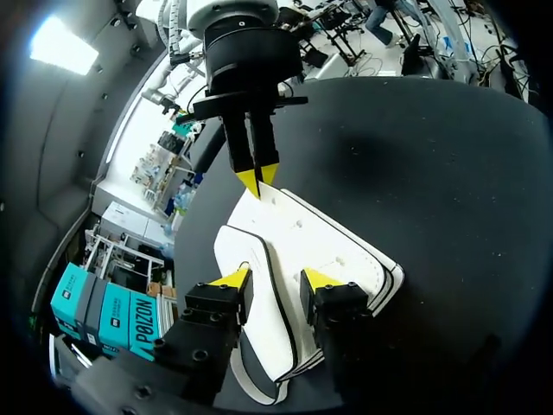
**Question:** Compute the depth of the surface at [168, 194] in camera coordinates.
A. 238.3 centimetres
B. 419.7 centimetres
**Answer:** B.

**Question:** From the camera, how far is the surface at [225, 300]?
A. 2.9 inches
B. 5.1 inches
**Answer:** A.

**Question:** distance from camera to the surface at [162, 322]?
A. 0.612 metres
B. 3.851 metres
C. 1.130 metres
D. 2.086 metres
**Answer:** A.

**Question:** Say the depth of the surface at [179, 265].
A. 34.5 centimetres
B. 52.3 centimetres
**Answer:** B.

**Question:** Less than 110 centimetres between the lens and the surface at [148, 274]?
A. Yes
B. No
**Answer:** B.

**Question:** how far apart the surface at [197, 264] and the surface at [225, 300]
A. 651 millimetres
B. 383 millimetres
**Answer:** B.

